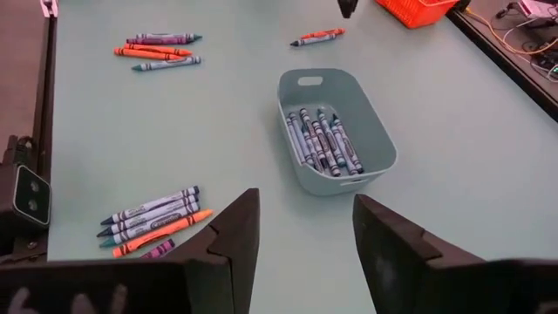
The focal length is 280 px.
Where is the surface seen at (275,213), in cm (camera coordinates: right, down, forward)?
(-1.0, 5.8, 29.5)

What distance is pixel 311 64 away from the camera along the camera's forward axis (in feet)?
1.456

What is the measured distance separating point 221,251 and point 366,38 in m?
0.533

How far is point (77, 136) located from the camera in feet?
0.995

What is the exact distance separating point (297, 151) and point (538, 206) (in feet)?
1.056

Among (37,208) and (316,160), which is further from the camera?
(316,160)

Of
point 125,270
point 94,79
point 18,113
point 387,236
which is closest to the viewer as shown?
point 125,270

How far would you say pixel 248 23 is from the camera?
474mm

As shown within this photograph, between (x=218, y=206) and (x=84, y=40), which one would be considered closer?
(x=218, y=206)

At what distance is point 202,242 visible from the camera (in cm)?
6.6

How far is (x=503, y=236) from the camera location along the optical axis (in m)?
0.327

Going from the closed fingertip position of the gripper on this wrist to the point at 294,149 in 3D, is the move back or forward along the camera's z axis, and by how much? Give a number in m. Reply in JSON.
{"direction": "forward", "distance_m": 0.190}

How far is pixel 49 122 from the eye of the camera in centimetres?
30.9

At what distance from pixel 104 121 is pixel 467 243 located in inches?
17.07

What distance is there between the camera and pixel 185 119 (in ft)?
1.121

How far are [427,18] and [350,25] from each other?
0.164 meters

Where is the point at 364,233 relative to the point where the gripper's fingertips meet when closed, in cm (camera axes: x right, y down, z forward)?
(1.5, 0.6, -1.7)

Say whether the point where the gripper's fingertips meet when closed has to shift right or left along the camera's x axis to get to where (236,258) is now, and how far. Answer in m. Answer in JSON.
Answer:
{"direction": "left", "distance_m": 0.023}

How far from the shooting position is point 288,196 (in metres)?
0.309

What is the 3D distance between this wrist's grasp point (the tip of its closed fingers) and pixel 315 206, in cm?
20.3

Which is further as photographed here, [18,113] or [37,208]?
[18,113]

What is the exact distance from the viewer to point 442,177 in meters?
0.362

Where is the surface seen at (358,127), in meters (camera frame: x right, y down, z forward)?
(0.091, -0.037, 0.353)

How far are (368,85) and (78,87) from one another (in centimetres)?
39.5

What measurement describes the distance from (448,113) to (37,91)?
1.808ft

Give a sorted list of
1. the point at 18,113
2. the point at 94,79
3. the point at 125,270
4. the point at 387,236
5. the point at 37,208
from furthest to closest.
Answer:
the point at 94,79 > the point at 18,113 > the point at 37,208 > the point at 387,236 > the point at 125,270

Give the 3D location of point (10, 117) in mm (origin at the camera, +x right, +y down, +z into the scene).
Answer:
(-295, -43, 300)
